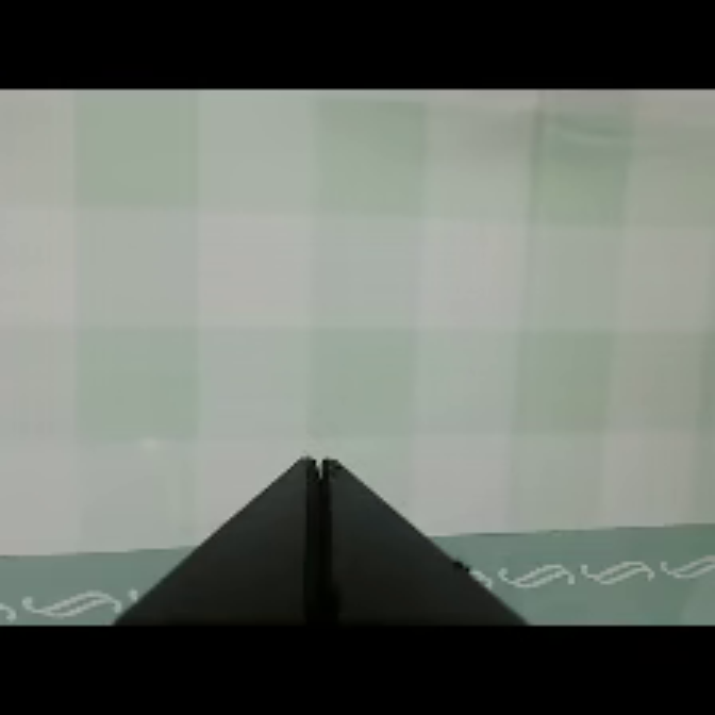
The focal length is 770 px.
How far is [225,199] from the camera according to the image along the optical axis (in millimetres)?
262

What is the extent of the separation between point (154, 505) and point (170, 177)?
114 millimetres

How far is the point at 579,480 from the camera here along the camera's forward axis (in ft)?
0.99

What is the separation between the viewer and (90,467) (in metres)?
0.27

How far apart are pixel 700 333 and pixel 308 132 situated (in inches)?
6.79

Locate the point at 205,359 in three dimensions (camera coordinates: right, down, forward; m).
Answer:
(-0.044, -0.004, 0.268)

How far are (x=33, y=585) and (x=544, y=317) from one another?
0.684 feet

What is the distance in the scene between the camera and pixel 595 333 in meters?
0.29

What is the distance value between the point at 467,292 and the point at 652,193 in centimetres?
8.2

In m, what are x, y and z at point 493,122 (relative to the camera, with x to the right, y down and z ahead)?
(0.057, -0.089, 0.276)

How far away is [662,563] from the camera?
313mm

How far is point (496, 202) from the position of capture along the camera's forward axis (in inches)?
11.03

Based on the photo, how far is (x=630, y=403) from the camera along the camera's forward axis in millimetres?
301

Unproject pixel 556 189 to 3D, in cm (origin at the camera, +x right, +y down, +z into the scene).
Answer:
(8.3, -6.7, 28.4)

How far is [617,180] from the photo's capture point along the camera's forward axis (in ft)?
0.94

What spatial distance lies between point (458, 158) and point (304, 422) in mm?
110

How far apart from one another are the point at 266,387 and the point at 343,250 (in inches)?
2.20

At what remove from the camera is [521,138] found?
0.915 ft
